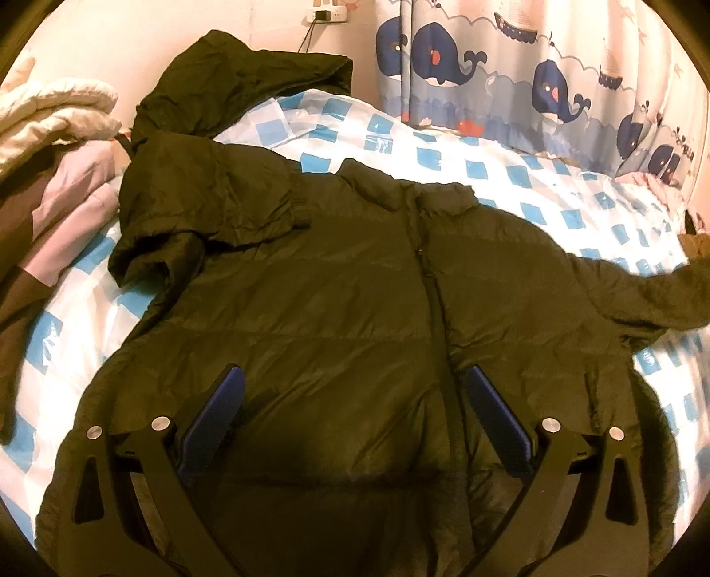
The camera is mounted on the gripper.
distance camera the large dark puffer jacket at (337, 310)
About 22.2 centimetres
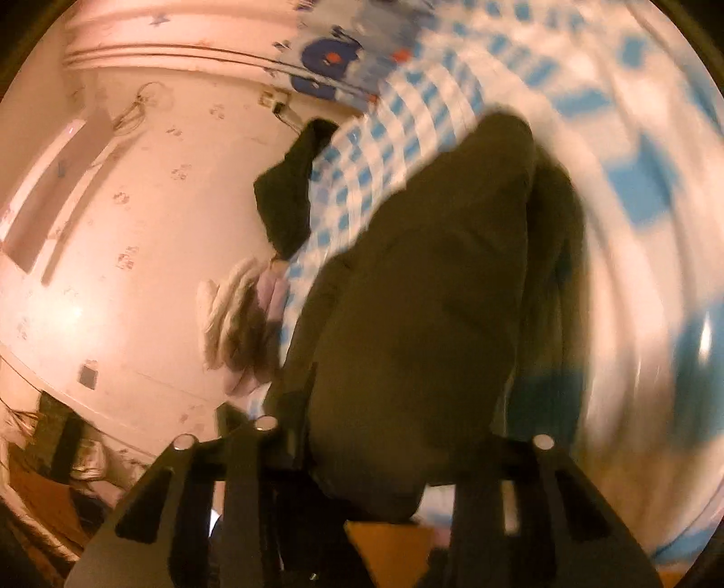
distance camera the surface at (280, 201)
About 105.7 centimetres
